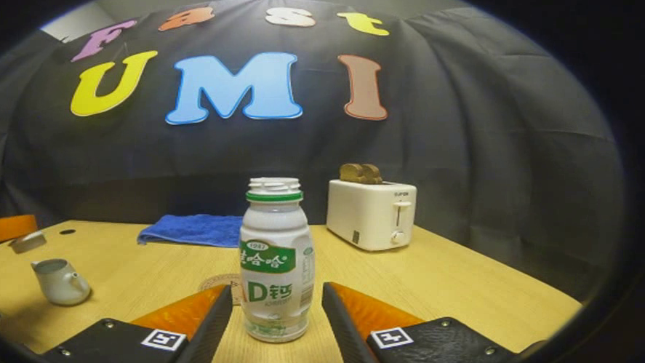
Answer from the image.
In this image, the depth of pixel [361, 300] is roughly 11 centimetres.
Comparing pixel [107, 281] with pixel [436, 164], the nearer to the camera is pixel [107, 281].
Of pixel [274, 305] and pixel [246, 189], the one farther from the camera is pixel [246, 189].
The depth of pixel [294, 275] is 15 centimetres.
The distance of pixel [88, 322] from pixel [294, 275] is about 24 centimetres.
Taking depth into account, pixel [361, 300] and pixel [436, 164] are 72 centimetres apart.
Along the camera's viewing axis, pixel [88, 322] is 11 centimetres out.
